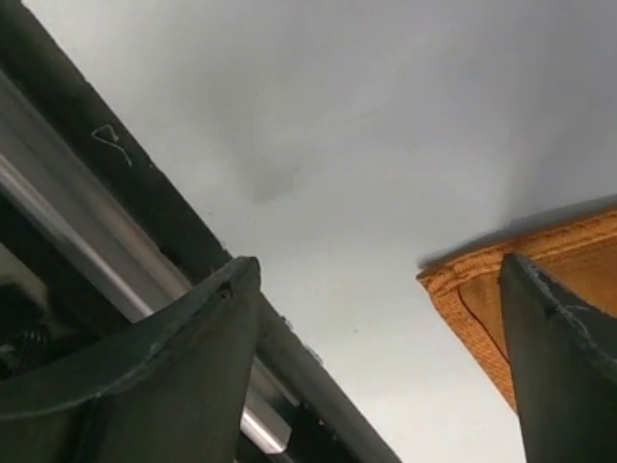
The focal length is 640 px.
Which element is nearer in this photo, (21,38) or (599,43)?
(599,43)

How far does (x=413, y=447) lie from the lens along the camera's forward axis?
23.1 cm

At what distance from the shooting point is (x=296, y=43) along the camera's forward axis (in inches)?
5.15

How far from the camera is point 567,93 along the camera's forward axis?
0.400 feet

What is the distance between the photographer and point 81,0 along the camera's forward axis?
13.8 cm

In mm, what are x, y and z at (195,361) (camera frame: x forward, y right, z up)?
(107, -18, -21)

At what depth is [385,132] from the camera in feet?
0.461

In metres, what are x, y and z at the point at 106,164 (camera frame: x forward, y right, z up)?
(0.198, -0.061, 0.021)

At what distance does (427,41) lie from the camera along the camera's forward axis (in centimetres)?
12.3

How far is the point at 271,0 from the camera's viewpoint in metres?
0.126

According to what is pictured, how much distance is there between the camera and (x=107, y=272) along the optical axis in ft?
0.666

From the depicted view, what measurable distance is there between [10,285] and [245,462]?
109 mm

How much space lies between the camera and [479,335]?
0.582 feet

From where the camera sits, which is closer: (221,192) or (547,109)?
(547,109)

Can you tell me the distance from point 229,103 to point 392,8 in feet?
0.148

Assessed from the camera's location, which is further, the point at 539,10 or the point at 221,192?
the point at 221,192

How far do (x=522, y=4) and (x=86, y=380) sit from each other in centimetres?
9.5

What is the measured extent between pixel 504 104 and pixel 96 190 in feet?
0.425

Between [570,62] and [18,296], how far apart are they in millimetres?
181

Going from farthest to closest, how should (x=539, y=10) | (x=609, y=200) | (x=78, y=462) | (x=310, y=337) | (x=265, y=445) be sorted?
1. (x=265, y=445)
2. (x=310, y=337)
3. (x=609, y=200)
4. (x=539, y=10)
5. (x=78, y=462)

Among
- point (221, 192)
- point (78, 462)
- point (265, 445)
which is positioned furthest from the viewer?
point (265, 445)

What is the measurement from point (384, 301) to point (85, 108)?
0.327 ft

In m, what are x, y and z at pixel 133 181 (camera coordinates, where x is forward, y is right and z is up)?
(0.198, -0.052, 0.016)
